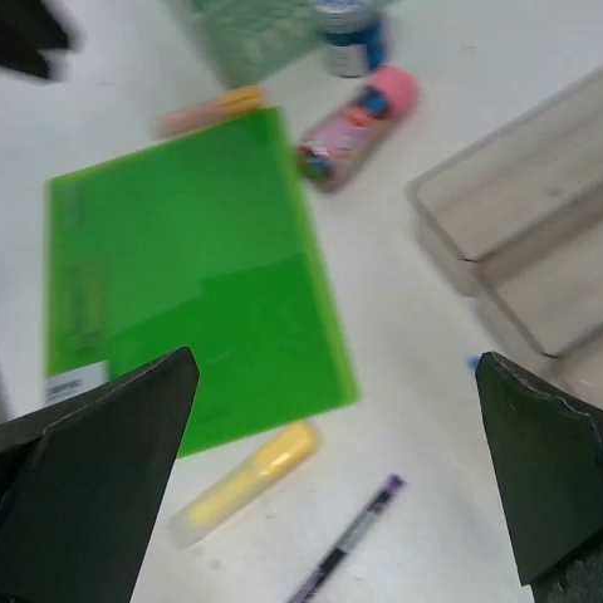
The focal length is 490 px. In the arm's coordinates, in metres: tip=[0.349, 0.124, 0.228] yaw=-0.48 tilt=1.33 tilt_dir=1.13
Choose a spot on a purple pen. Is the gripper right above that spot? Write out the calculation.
Purple pen: pixel (351, 534)
Where the gripper would land: (398, 463)
Error right in the image ≈ -0.033 m
Error up in the image ≈ -0.044 m
Image right, in the arm's axes = (cos(yaw), sin(yaw)) = (cos(-0.48), sin(-0.48)) = (0.887, -0.462)
Image up, in the arm's axes = (-sin(yaw), cos(yaw)) = (0.462, 0.887)
Move = error right × image right + error up × image up = -0.033 × (0.887, -0.462) + (-0.044) × (0.462, 0.887) = (-0.050, -0.024) m
Goal = tip + move = (0.349, 0.124) + (-0.050, -0.024) = (0.299, 0.100) m
Length of the move = √((-0.050)² + (-0.024)²) = 0.055 m
Lined up (within 0.02 m)? 0.055 ≥ 0.02, so no
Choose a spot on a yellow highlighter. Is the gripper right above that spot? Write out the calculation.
Yellow highlighter: pixel (244, 484)
Where the gripper would land: (398, 463)
Error right in the image ≈ -0.105 m
Error up in the image ≈ -0.014 m
Image right, in the arm's axes = (cos(yaw), sin(yaw)) = (cos(-0.48), sin(-0.48)) = (0.887, -0.462)
Image up, in the arm's axes = (-sin(yaw), cos(yaw)) = (0.462, 0.887)
Move = error right × image right + error up × image up = -0.105 × (0.887, -0.462) + (-0.014) × (0.462, 0.887) = (-0.100, 0.036) m
Goal = tip + move = (0.349, 0.124) + (-0.100, 0.036) = (0.249, 0.160) m
Length of the move = √((-0.100)² + 0.036²) = 0.106 m
Lined up (within 0.02 m)? 0.106 ≥ 0.02, so no
